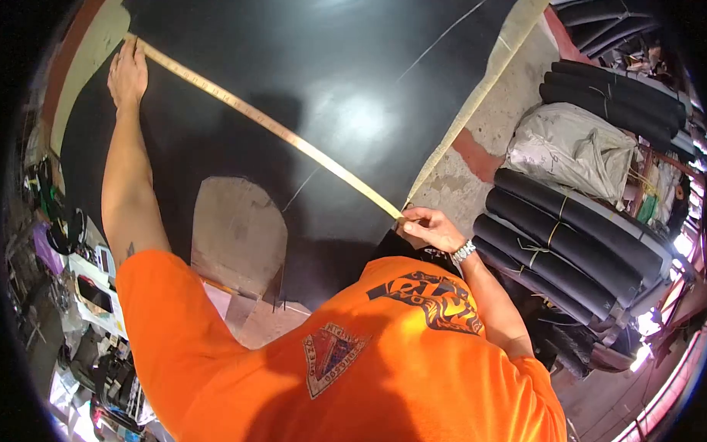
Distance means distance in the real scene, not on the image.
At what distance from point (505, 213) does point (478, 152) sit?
490 millimetres

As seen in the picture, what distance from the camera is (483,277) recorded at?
37.7 centimetres

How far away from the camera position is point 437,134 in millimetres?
414

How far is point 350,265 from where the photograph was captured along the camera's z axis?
49.2 centimetres

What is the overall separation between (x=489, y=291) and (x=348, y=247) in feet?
0.95

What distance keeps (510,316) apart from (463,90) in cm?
44.3

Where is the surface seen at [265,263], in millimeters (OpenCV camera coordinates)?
(-180, 86, 451)

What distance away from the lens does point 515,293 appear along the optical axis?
177.0 cm

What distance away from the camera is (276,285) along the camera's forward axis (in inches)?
18.81

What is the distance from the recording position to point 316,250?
46.0cm

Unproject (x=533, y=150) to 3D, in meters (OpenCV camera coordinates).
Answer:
(1.133, -0.463, 1.118)

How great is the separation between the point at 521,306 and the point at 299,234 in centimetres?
256.2

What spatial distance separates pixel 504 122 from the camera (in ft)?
4.32

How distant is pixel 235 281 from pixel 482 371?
0.48 m

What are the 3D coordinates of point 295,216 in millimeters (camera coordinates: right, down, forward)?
(-107, -9, 430)

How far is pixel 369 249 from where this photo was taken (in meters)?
0.49

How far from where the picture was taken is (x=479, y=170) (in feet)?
4.73

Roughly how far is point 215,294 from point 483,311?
58.7 cm
